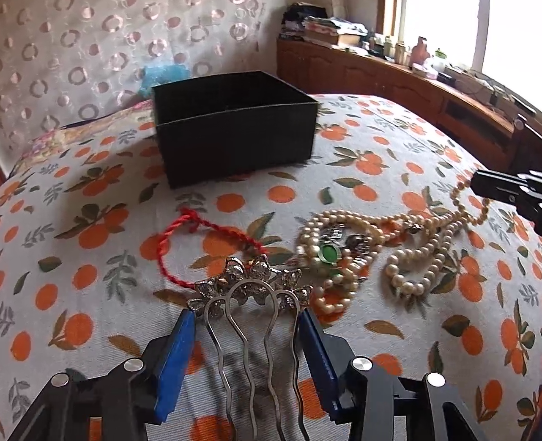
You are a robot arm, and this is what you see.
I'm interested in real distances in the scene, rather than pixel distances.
distance from the spot at x=241, y=301 to the spot at x=233, y=321?
Answer:
1.1 cm.
How far would I have to move to get from the spot at x=231, y=231 to the spot at x=396, y=136 in a straight line?
A. 26.2 cm B. 55.5 cm
Answer:
A
Which is the more distant of the spot at x=396, y=136 and the spot at x=231, y=231?
A. the spot at x=396, y=136 B. the spot at x=231, y=231
Answer:
A
I need to know if the spot at x=36, y=149 is closer than 38 cm to the camera.
A. Yes B. No
Answer:
B
